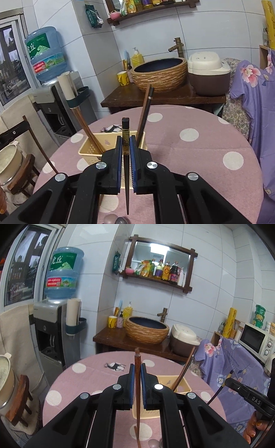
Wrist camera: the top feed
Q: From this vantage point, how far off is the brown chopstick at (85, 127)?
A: 30.2 centimeters
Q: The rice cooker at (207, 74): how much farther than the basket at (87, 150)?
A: 23.6 centimeters
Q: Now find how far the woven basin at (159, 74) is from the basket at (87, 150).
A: 54.4 centimeters
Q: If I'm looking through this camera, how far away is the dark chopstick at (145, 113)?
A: 26.7 centimeters
